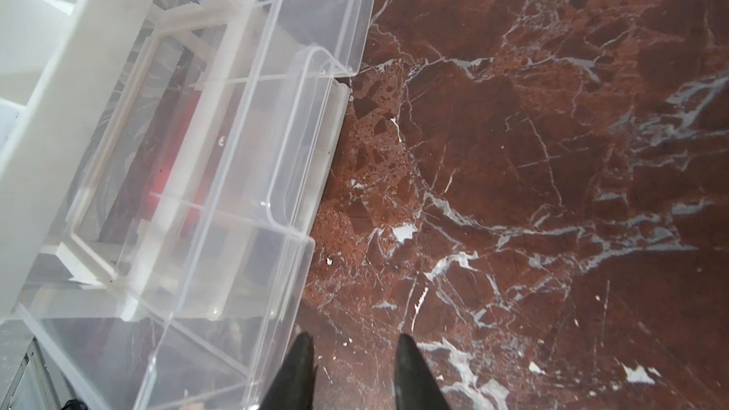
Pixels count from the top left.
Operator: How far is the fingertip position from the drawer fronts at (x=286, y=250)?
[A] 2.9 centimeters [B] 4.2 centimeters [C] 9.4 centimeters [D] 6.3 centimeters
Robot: [D]
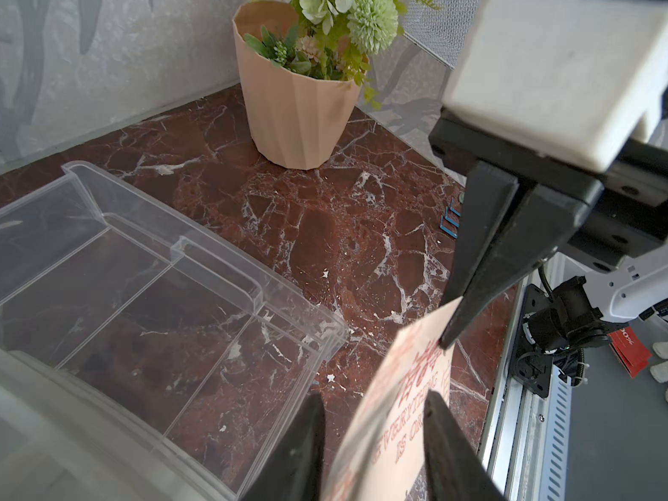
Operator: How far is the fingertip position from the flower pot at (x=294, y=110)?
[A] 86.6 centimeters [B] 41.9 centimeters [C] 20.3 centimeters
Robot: [B]
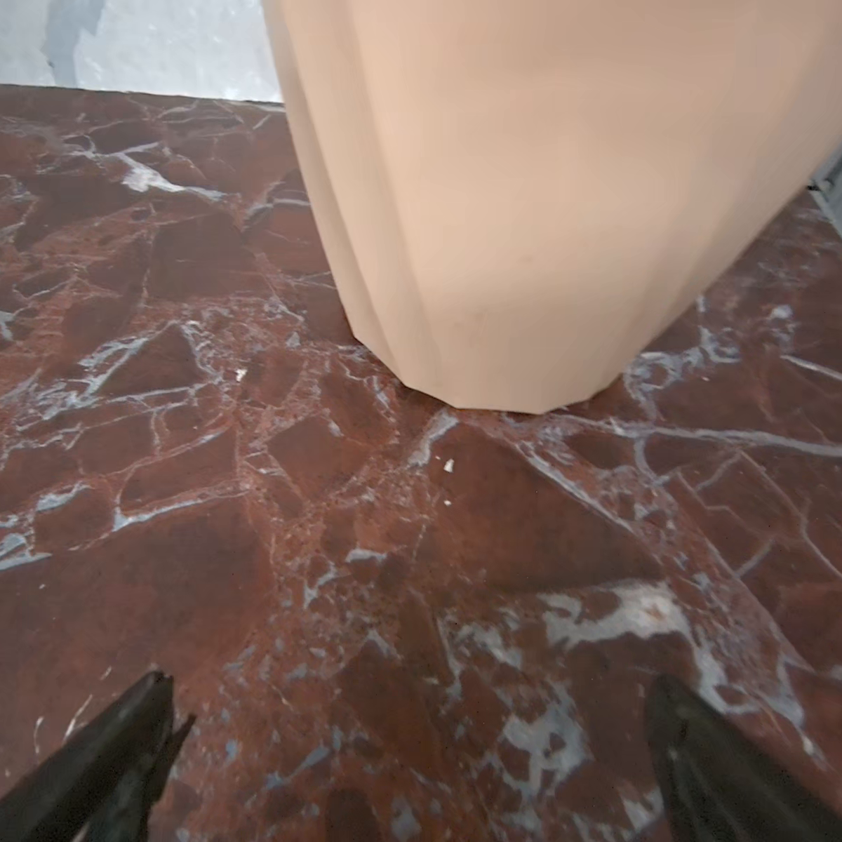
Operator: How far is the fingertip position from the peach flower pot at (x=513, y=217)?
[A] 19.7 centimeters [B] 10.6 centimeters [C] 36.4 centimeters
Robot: [B]
